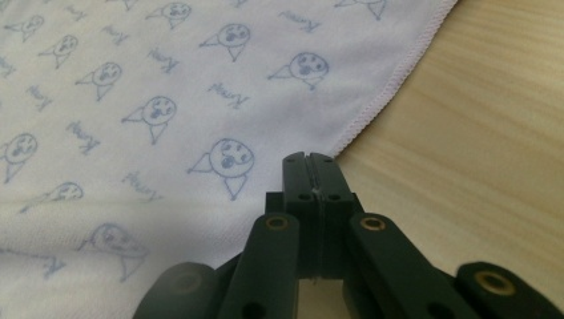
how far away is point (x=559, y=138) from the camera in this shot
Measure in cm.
12.4
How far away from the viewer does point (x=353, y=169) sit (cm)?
13.3
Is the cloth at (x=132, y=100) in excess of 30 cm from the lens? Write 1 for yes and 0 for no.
0
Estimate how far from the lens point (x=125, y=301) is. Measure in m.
0.103
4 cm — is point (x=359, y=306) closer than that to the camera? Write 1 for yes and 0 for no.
0
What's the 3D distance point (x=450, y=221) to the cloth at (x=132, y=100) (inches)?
7.0
